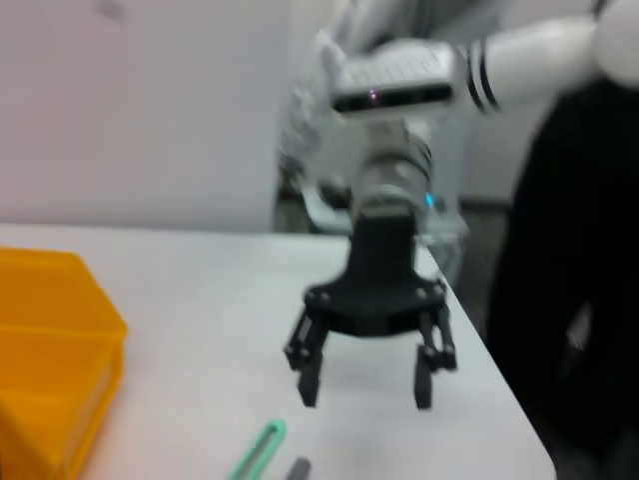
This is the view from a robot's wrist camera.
Query: Camera-to-pixel (208, 89) range? Give it in inches.
Result: The distance between the camera and pixel (208, 89) comes out to 28.9 inches.
Query: How much distance separates the camera from pixel (76, 377)? Give it in inches.
Result: The z-distance from the camera to pixel (76, 377) is 18.1 inches.
Query: Looking at this photo, would you say pixel (85, 172) is nearer to the camera than pixel (322, 295)? Answer yes or no.
Result: no
Query: Which has the larger distance to the camera, pixel (382, 234) or pixel (382, 30)?
Result: Of the two, pixel (382, 234) and pixel (382, 30), the farther is pixel (382, 30).
Query: What is the distance between the camera and pixel (94, 78)? Give it in inches.
Result: From the lens, pixel (94, 78) is about 28.0 inches away.
